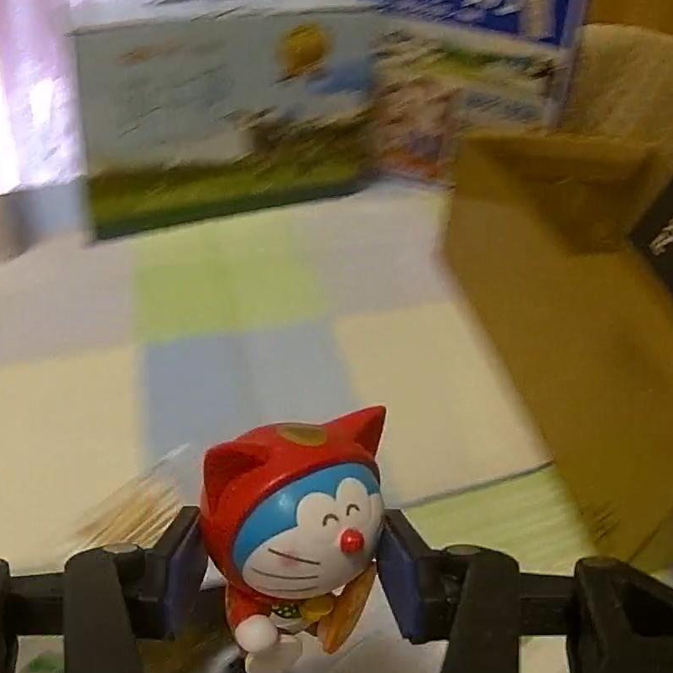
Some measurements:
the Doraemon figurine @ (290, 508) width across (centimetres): 4
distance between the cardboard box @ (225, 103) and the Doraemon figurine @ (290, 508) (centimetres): 46
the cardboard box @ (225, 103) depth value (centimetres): 50
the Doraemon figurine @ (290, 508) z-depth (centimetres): 13
